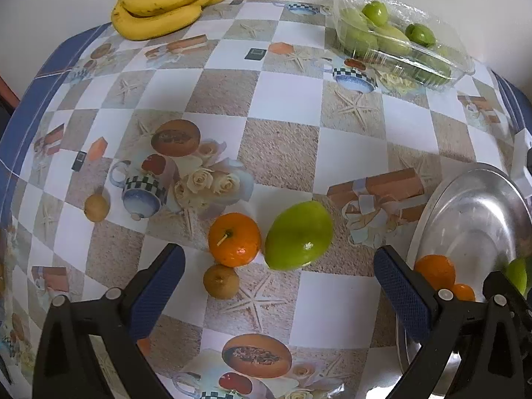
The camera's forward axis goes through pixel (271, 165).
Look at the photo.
Input: Determine the vector, in centimetres, from the camera's origin to the green mango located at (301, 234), with components along x right, y down, z forward.
Output: (1.5, 3.5, 13.8)
